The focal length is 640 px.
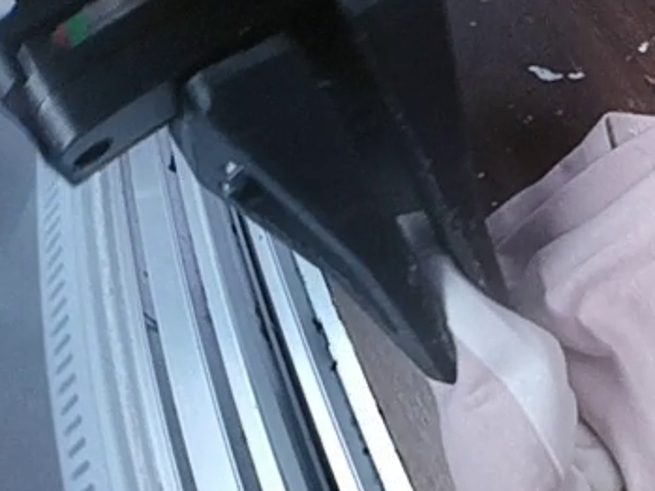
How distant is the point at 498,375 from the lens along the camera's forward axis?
117 mm

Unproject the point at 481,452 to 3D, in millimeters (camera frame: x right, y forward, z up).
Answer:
(29, 116, -40)

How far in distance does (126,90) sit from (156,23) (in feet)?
0.040

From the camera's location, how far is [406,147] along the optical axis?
0.115 m

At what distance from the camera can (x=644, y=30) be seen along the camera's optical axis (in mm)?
155

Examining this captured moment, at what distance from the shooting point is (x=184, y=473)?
217 mm

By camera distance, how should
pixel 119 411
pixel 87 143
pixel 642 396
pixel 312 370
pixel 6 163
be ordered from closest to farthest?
pixel 87 143 < pixel 642 396 < pixel 312 370 < pixel 119 411 < pixel 6 163

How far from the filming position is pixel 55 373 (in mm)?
293

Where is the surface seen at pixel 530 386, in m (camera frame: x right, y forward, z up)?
(0.038, 0.114, -0.027)

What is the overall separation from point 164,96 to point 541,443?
0.090 metres

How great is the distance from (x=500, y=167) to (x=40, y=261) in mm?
270

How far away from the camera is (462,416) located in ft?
0.400

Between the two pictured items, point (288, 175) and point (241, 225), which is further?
point (241, 225)

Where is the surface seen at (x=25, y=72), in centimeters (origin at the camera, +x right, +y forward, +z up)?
(-4.9, 9.3, 2.8)

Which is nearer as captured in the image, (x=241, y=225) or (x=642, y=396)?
(x=642, y=396)

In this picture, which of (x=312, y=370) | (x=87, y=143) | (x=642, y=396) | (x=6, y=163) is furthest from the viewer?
(x=6, y=163)

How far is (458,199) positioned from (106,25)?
0.071 metres

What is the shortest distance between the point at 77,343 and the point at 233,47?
0.739ft

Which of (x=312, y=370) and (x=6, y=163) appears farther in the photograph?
(x=6, y=163)

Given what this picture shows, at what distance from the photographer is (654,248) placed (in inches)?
4.95

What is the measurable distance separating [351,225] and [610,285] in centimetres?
6.1

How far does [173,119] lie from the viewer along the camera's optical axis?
107 mm

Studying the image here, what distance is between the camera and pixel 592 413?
0.125m
